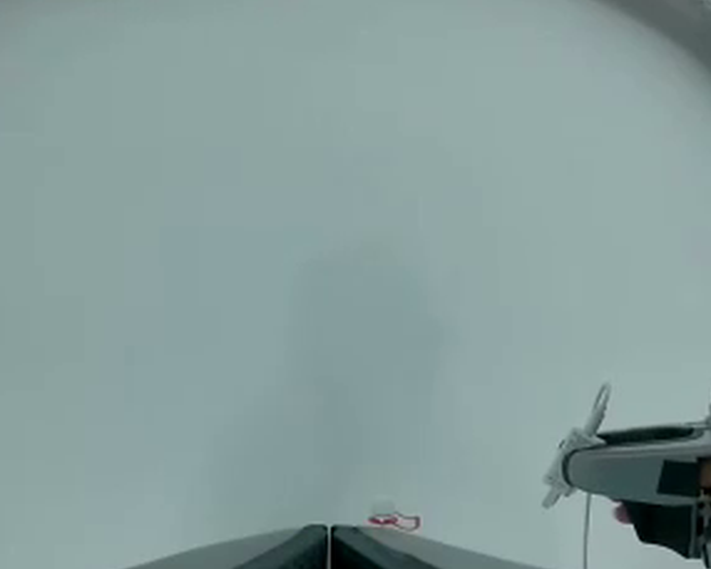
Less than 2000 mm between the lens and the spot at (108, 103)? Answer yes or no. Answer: Yes.
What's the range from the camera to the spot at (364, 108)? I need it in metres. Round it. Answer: 0.73 m.
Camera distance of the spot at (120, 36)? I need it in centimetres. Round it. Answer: 71 cm.
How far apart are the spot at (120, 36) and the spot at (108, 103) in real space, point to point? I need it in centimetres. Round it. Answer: 24 cm.
